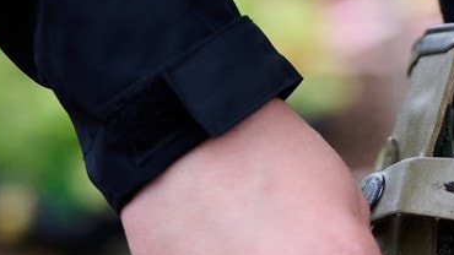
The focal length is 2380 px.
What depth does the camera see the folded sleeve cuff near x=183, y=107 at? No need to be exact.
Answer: About 0.70 m.
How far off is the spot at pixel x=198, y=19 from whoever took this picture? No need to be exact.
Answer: About 0.70 m.
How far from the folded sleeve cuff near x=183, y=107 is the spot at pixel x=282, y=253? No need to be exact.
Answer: About 0.05 m.
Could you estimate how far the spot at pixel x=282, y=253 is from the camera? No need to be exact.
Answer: About 0.70 m.
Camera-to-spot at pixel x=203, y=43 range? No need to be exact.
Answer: About 0.70 m.
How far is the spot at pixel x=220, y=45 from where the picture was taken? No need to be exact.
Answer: About 0.70 m.
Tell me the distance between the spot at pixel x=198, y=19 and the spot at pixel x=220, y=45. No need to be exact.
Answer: About 0.01 m.
